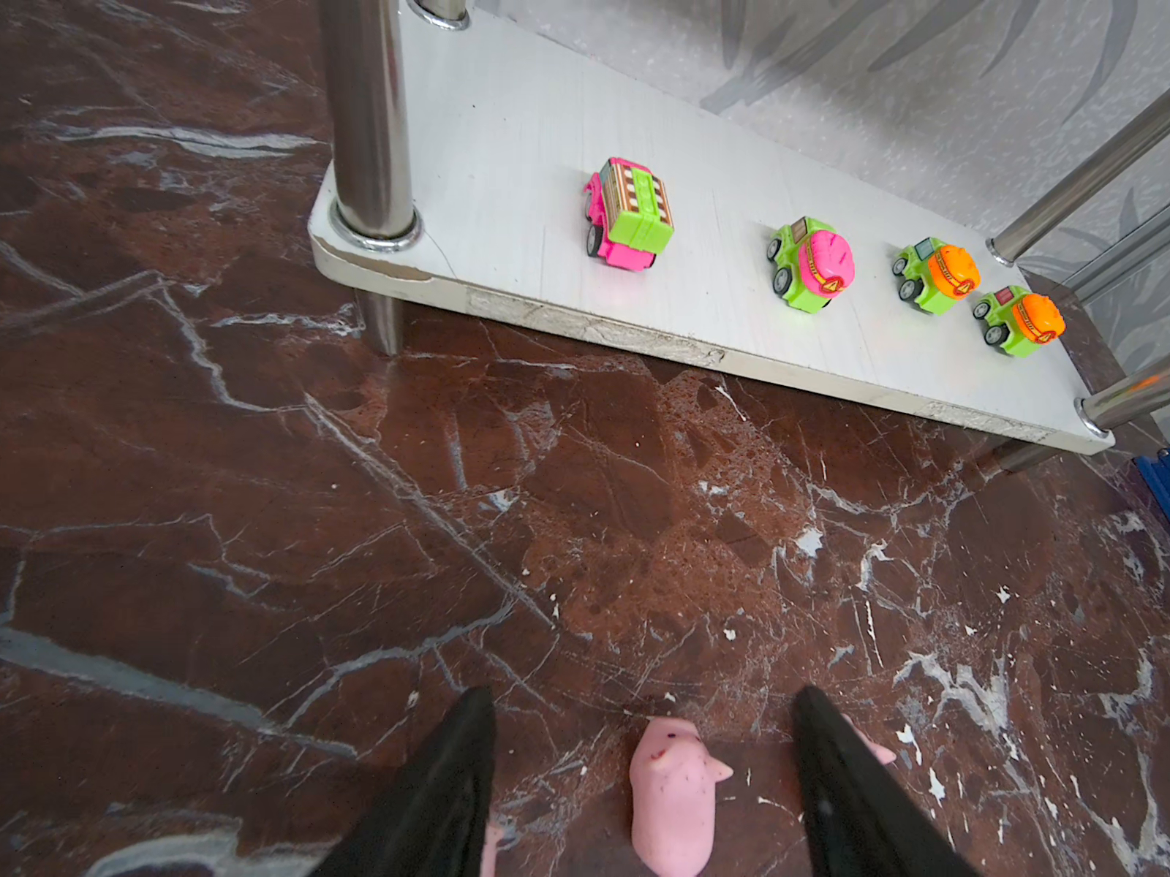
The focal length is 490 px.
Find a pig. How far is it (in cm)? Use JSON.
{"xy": [675, 772], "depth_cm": 17.7}
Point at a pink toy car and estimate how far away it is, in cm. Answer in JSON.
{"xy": [626, 196], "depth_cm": 19.9}
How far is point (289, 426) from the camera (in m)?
0.203
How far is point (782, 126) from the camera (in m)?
0.501
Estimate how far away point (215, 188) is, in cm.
23.9
